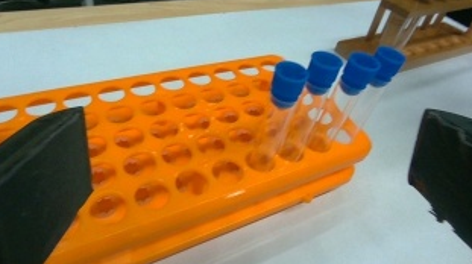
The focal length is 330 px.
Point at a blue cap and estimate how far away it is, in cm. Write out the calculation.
Position in the image: (290, 73)
Edges: (282, 106), (293, 62)
Apparent span = sqrt((293 - 282)^2 + (106 - 62)^2) = 45 px
True span ≈ 2.2 cm
Depth = focal length * true span / apparent span = 330 * 2.2 / 45 = 16.1 cm
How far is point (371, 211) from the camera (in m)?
0.242
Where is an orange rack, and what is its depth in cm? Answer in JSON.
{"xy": [175, 119], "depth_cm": 21.8}
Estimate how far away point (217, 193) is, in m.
0.179
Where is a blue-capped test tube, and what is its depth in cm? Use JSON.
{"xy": [361, 64], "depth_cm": 17.6}
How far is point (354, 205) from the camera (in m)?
0.244
